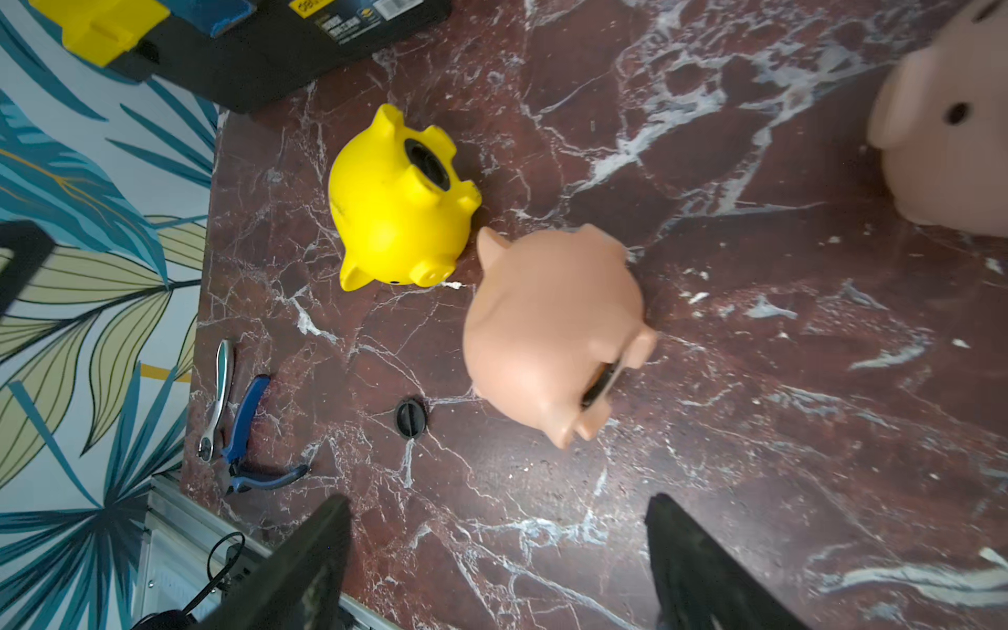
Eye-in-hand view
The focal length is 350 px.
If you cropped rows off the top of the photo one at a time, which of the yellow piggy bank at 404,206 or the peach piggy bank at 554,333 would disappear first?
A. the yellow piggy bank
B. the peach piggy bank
A

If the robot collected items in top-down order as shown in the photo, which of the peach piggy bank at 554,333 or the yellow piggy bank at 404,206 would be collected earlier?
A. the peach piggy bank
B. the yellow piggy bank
B

